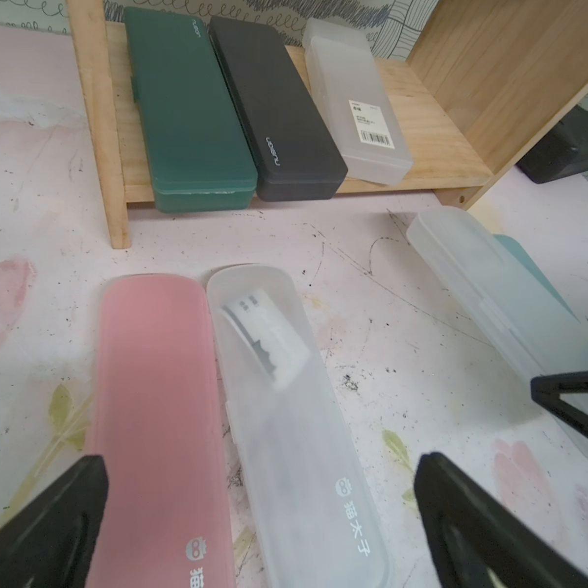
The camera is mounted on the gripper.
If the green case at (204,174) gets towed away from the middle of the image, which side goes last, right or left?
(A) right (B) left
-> (A)
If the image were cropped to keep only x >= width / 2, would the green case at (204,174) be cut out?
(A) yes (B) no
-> (A)
